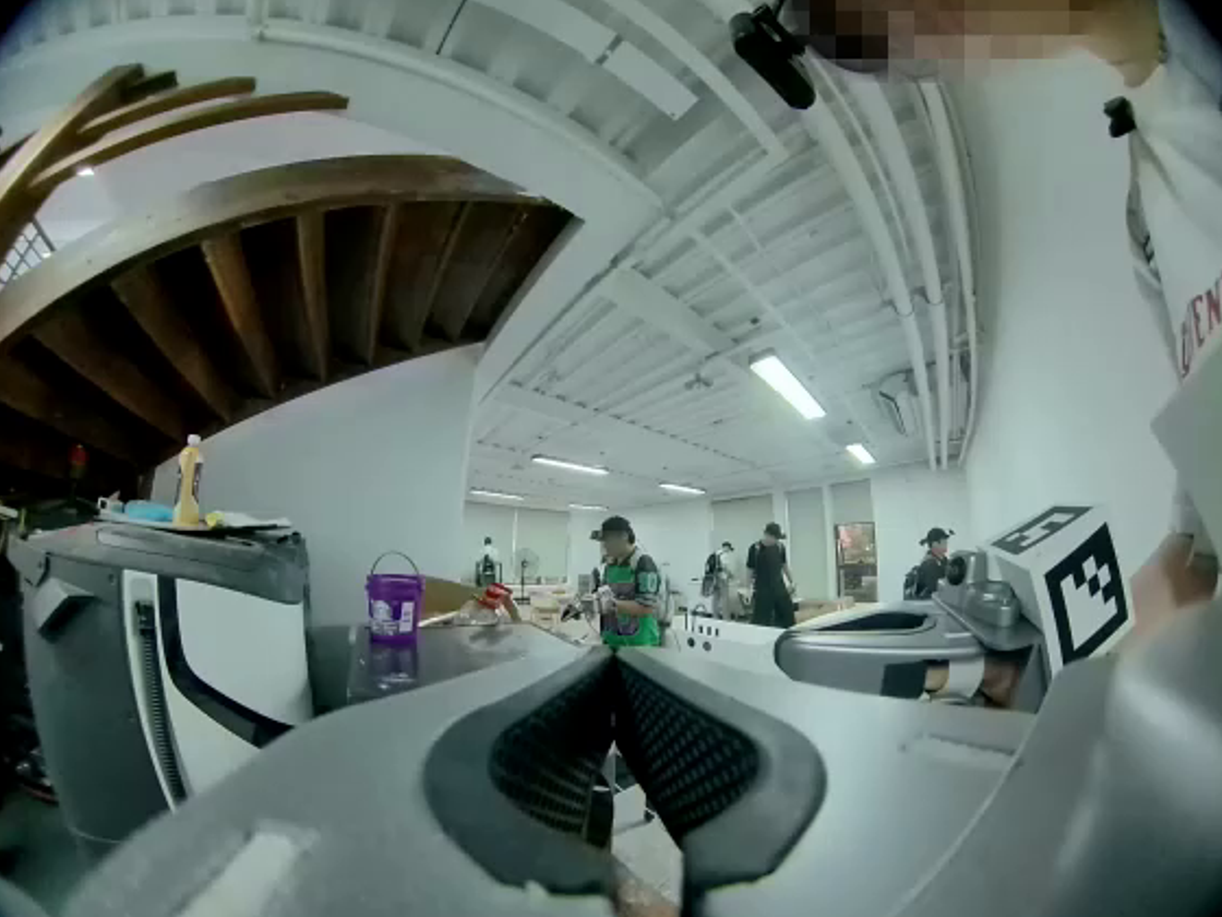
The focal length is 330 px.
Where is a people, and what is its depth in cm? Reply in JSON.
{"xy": [631, 584], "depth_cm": 198.6}
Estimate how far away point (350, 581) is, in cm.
154.1
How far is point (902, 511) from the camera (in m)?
3.826
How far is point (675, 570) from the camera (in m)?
5.529
